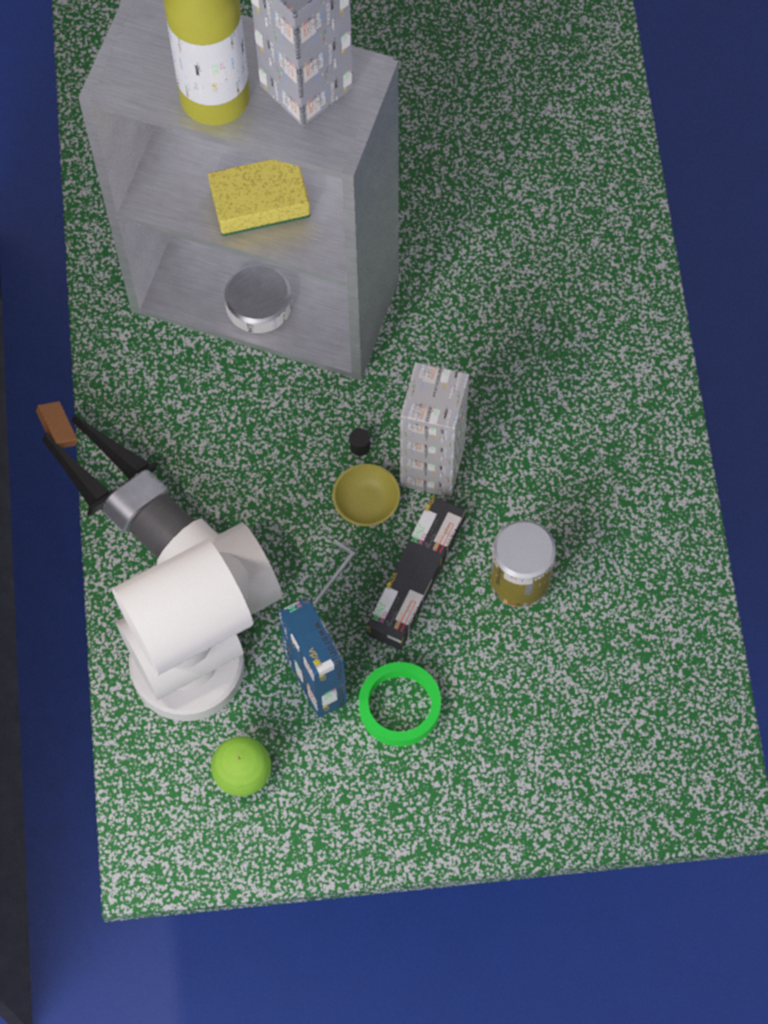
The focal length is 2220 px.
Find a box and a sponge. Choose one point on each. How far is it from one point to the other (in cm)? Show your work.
Box: pixel (416, 573), depth ≈ 269.4 cm
Sponge: pixel (258, 196), depth ≈ 259.9 cm
Offset in the image plane ≈ 48.1 cm
Depth offset = 269.4 - 259.9 = 9.5 cm
Straight-line distance = sqrt(offset in the image plane^2 + depth offset^2) = sqrt(48.1^2 + 9.5^2) = 49.0 cm
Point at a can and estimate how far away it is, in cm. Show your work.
Pixel: (522, 563)
Opposite edges: (492, 558), (552, 569)
Apparent span = sqrt((552 - 492)^2 + (569 - 558)^2) = 61 px
Actual span ≈ 7.2 cm
Distance from the camera = focal length * actual span / apparent span = 2220 * 7.2 / 61 = 262.0 cm
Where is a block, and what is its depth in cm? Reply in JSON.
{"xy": [56, 424], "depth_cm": 271.6}
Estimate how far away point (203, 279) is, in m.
2.876
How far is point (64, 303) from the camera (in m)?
3.629
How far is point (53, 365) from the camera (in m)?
3.587
